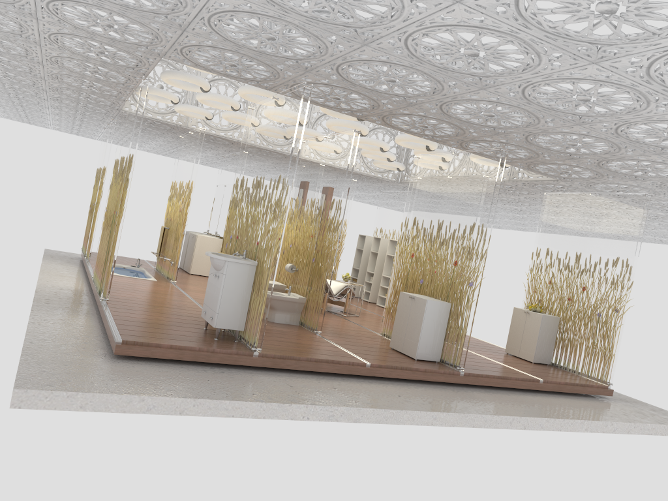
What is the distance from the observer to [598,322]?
797 cm

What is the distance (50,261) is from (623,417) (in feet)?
31.3

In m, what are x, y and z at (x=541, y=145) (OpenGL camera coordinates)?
(2.48, 1.26, -6.92)

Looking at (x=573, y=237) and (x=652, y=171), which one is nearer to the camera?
(x=652, y=171)

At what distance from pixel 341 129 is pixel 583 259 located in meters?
4.30

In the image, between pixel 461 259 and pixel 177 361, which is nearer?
pixel 177 361

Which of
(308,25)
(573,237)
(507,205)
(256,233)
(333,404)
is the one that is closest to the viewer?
(308,25)

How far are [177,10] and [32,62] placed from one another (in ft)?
14.1

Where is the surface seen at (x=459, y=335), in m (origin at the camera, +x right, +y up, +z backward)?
(1.45, -0.98, -6.69)

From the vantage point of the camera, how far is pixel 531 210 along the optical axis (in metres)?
13.5

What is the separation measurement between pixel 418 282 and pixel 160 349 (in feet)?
12.1

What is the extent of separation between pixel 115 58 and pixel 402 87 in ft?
11.4

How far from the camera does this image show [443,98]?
577cm

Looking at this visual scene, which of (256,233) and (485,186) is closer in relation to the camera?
(256,233)

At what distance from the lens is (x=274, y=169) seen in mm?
5792

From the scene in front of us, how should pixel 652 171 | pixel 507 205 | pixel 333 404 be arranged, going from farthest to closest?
pixel 507 205 > pixel 652 171 > pixel 333 404

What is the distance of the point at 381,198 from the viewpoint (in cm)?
1385

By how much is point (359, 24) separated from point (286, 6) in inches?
21.6

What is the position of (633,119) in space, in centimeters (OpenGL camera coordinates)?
(272, 119, -525)

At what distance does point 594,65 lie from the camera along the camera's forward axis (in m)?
4.18

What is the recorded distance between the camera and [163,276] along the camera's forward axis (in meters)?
10.1

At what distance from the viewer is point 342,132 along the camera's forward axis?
24.6ft

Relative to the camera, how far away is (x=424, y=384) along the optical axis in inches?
250
